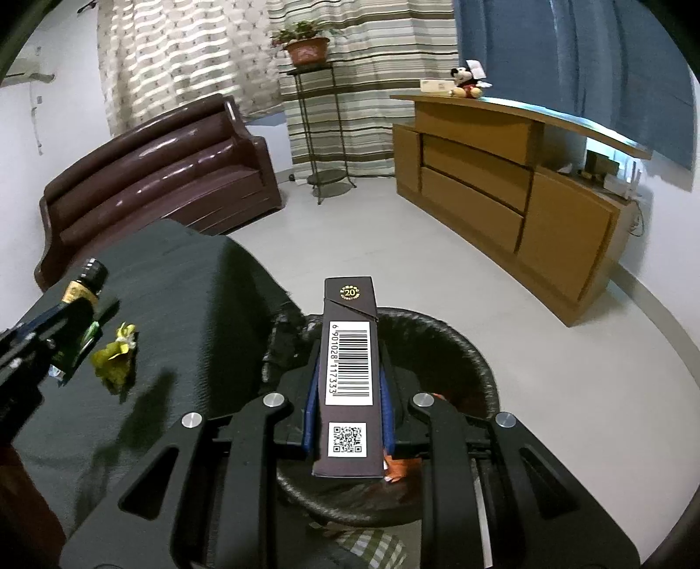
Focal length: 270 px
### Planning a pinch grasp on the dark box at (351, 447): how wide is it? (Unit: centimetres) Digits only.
2.1

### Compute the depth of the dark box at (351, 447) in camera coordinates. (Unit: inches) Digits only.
2.8

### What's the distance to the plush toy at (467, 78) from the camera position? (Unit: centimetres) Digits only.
88.2

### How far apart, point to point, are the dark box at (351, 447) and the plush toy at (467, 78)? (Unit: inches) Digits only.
54.5

